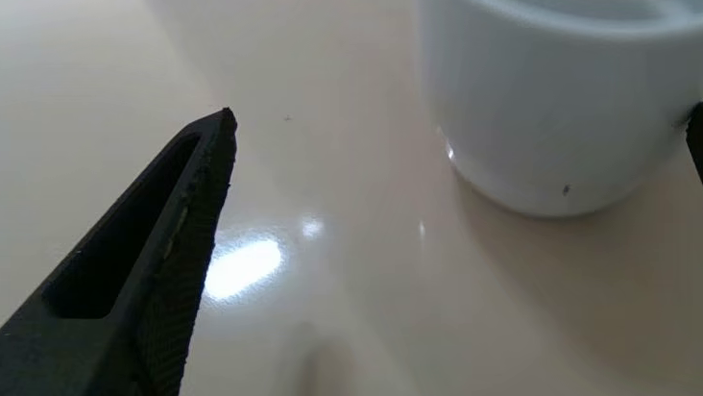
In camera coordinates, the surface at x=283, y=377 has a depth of 159 mm.
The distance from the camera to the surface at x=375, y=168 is 191 mm.
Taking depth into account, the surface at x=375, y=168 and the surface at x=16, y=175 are 115 mm apart.
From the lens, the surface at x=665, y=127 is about 128 mm away.
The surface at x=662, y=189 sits 173 mm from the camera.
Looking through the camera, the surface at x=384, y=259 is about 173 mm away.
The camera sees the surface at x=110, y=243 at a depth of 93 mm.
